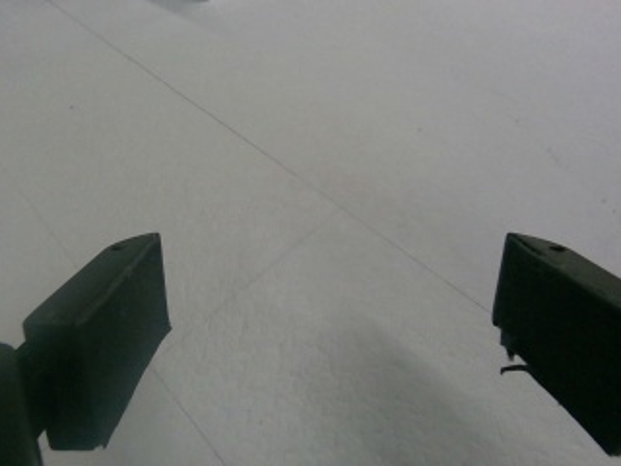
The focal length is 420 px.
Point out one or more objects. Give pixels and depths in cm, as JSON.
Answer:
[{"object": "white table", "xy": [387, 146], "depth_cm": 19.8}]

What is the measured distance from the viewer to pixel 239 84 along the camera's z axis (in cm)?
22.9

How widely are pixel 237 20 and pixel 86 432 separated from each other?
10.56 inches

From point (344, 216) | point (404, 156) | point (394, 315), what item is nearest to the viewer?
point (394, 315)

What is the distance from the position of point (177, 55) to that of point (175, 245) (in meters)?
0.141

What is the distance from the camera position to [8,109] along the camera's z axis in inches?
8.70

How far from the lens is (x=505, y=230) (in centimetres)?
16.9

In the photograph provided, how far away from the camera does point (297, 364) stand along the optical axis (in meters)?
0.138

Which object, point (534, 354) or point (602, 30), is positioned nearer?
point (534, 354)

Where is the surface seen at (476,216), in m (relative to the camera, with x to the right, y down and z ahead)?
(0.067, -0.007, 0.173)

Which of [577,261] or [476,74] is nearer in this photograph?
[577,261]

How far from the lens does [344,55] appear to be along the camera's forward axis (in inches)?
9.59

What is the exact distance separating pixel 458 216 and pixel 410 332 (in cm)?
5.6

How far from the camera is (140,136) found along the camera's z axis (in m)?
0.205

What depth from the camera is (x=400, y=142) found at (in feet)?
0.653

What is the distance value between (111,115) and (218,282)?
0.122 meters

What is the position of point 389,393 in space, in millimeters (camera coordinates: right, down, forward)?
(24, 50, 132)

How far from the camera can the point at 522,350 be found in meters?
0.090
